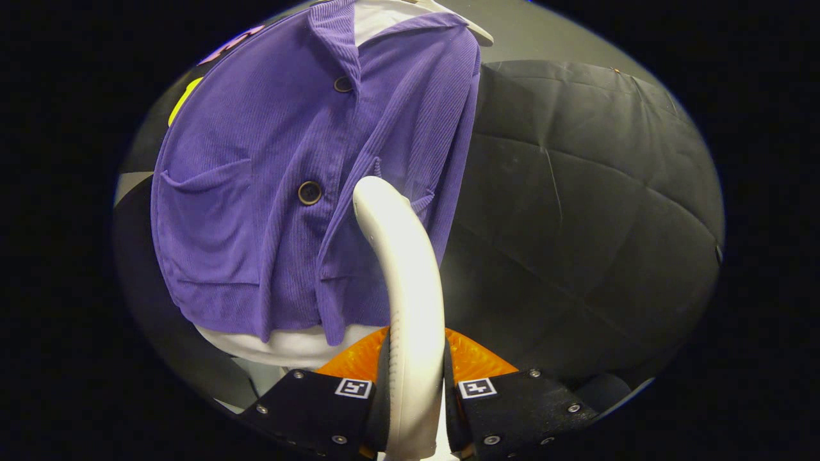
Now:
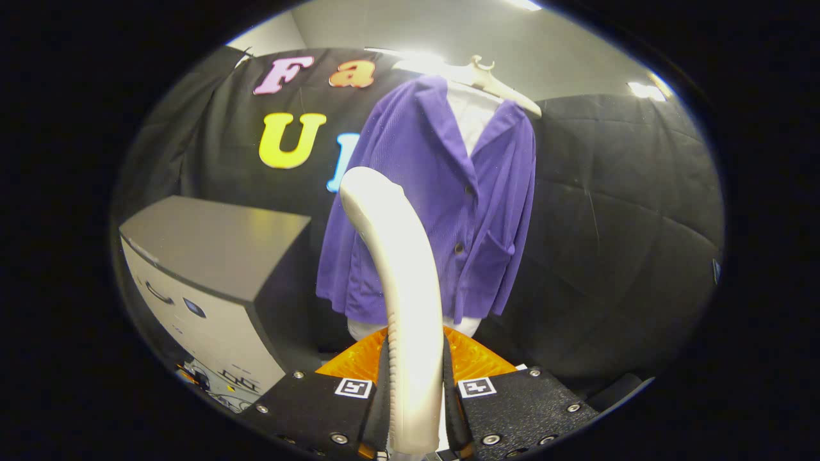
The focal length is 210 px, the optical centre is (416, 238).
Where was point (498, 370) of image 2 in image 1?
on the gripper
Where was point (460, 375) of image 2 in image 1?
on the gripper
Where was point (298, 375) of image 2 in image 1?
on the gripper
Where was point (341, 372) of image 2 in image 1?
on the gripper
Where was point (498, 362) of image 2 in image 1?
on the gripper
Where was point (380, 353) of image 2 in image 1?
on the gripper
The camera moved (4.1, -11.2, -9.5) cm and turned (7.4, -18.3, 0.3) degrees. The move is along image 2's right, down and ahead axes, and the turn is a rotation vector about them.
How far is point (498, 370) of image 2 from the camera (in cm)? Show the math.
In image 1: it moves with the camera, so can't triangulate
Depth by eye ~ 7.6 cm
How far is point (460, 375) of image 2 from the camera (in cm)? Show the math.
In image 1: it moves with the camera, so can't triangulate
Depth by eye ~ 7.7 cm
